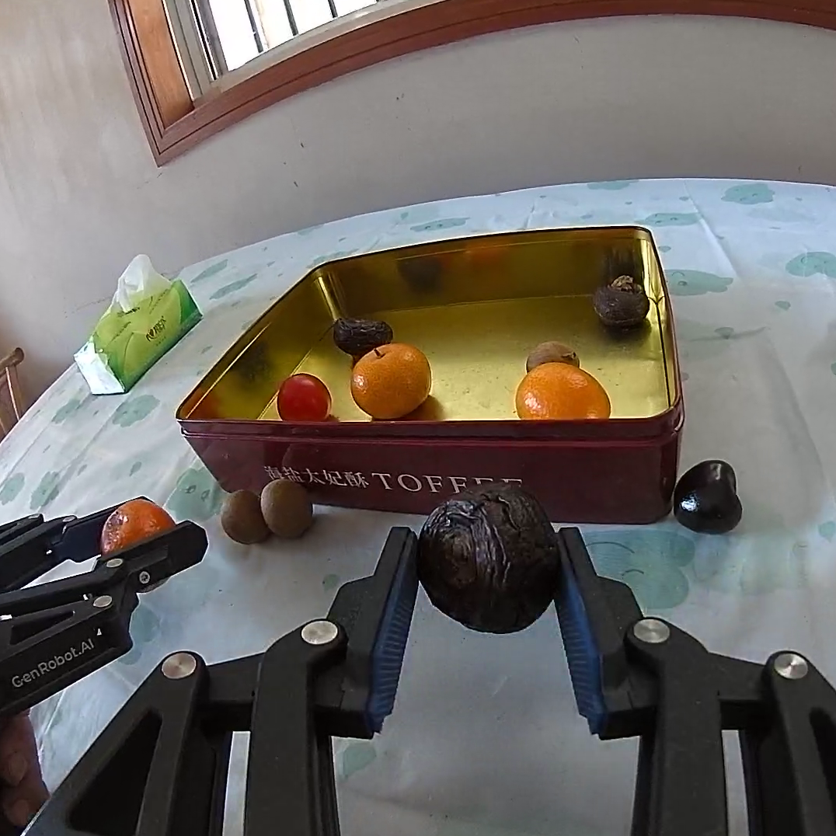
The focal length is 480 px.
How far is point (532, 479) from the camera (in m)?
0.17
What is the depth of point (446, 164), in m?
0.65
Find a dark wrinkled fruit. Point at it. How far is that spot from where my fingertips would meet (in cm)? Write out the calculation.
Where the fingertips would meet: pixel (487, 552), depth ≈ 12.9 cm
Dark wrinkled fruit: pixel (489, 564), depth ≈ 10.1 cm
Forward = object depth − fingertip depth = 10.1 − 12.9 = -2.8 cm
Right of the fingertips ≈ 0.0 cm
Down from the fingertips ≈ -0.5 cm
Total distance = √(forward² + right² + down²) = √((-2.8)² + 0.0² + (-0.5)²) = 2.8 cm
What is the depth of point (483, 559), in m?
0.10
